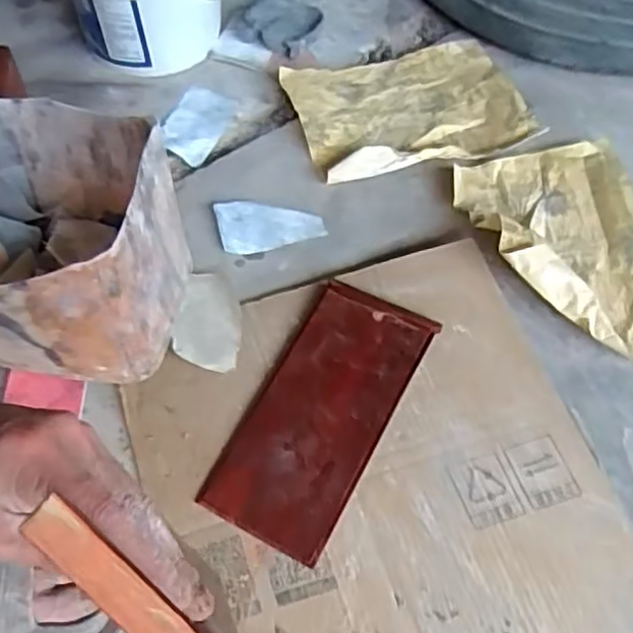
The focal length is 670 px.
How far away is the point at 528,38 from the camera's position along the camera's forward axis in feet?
2.770

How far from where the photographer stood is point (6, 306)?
0.467 metres

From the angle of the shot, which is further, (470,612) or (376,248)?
(376,248)

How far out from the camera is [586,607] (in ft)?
1.792

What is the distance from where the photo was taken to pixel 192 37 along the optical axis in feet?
2.677

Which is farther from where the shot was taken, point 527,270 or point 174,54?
point 174,54

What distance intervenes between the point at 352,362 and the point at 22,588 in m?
0.334

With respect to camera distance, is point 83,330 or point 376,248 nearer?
point 83,330

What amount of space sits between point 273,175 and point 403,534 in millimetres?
417

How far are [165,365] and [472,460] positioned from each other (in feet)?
0.950

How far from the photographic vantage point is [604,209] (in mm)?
767

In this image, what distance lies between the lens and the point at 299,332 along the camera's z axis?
642mm

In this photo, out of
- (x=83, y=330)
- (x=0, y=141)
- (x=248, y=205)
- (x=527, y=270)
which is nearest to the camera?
(x=83, y=330)

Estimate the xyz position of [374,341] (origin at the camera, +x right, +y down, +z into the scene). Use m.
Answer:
(0.051, 0.025, 0.632)

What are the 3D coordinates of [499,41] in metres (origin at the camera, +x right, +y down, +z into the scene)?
(0.218, -0.334, 0.868)

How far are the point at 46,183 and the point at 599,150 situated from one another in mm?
597

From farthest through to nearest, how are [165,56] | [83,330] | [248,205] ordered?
[165,56] → [248,205] → [83,330]

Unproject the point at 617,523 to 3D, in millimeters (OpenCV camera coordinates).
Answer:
(248, 176, 586)

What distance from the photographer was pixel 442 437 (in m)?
0.606

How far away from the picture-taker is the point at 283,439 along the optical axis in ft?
1.932

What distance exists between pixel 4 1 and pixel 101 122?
1.512ft

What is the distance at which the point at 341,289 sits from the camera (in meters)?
0.662
